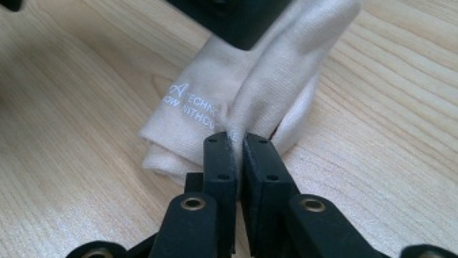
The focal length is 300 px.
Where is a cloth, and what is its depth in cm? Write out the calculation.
Position in the image: (241, 91)
Edge pixels: (204, 46), (306, 116)
Size in pixels = √((306 - 204)² + (116 - 46)²) = 124 px
Actual size ≈ 4.2 cm
Distance = focal length · actual size / size in pixels = 300 · 4.2 / 124 = 10.2 cm
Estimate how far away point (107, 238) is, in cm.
11.0
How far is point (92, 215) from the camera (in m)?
0.115
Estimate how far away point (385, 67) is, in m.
0.141
